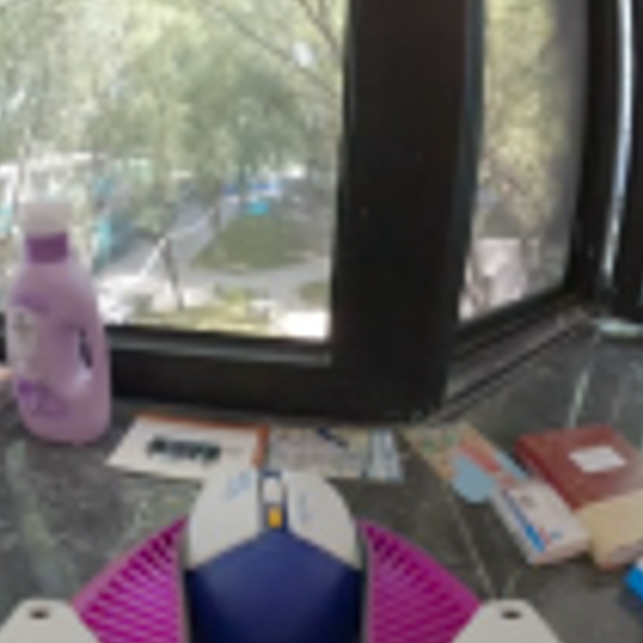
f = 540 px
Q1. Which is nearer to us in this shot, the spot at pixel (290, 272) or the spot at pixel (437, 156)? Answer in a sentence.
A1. For the spot at pixel (290, 272) versus the spot at pixel (437, 156), closer to the camera is the spot at pixel (437, 156).

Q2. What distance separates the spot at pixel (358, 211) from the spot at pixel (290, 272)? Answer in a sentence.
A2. The real-world distance between the spot at pixel (358, 211) and the spot at pixel (290, 272) is approximately 129 mm.

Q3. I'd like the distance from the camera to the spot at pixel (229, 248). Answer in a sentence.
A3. Looking through the camera, the spot at pixel (229, 248) is about 644 mm away.

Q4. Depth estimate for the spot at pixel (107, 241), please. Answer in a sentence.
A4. The estimated depth of the spot at pixel (107, 241) from the camera is 643 mm.

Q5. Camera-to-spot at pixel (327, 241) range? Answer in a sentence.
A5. The photo places the spot at pixel (327, 241) at a depth of 635 mm.

